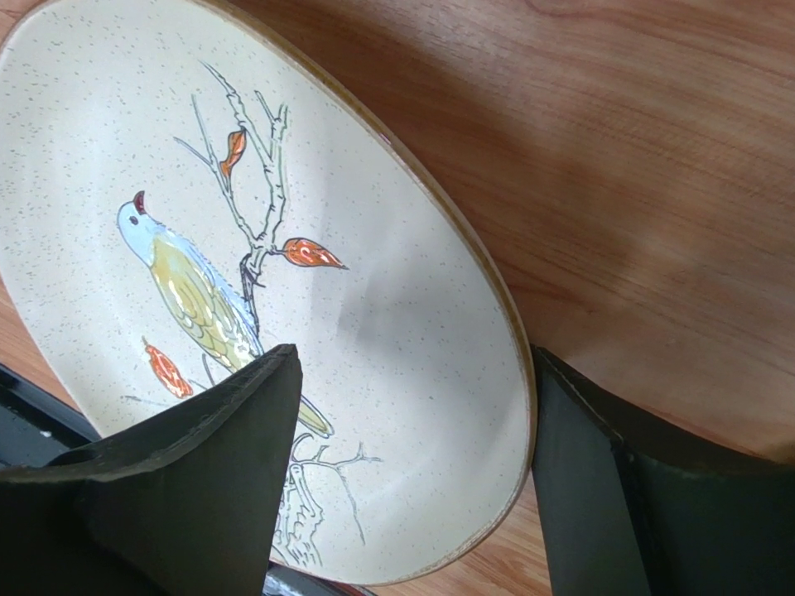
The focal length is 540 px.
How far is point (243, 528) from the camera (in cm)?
10.1
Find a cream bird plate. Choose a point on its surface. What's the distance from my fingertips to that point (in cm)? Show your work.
Where the fingertips would meet: at (405, 357), depth ≈ 14.9 cm
Cream bird plate: at (221, 222), depth ≈ 16.3 cm
Ahead = object depth - fingertip depth = 16.3 - 14.9 = 1.4 cm
Right of the fingertips ≈ -5.6 cm
Down from the fingertips ≈ -4.0 cm
Total distance = sqrt(ahead^2 + right^2 + down^2) = sqrt(1.4^2 + (-5.6)^2 + (-4.0)^2) = 7.0 cm
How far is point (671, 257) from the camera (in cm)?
12.5
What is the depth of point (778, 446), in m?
0.135
